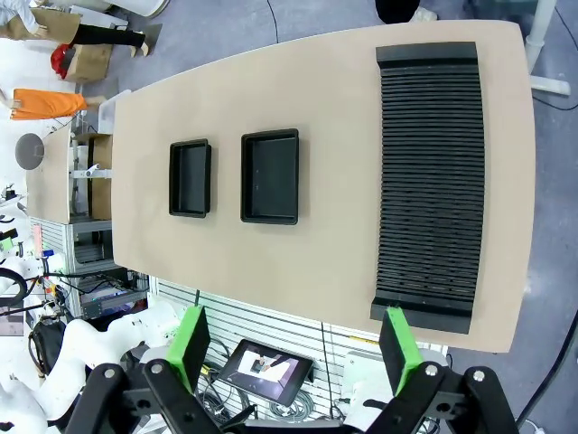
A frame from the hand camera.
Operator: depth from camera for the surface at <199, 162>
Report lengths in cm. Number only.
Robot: 78.9
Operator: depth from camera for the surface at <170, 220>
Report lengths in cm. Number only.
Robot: 86.4
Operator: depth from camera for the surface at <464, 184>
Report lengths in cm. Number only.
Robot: 47.0
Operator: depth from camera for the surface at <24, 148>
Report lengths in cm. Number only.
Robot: 161.3
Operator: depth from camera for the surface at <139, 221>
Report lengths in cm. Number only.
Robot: 94.8
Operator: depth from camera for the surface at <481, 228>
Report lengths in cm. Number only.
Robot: 46.1
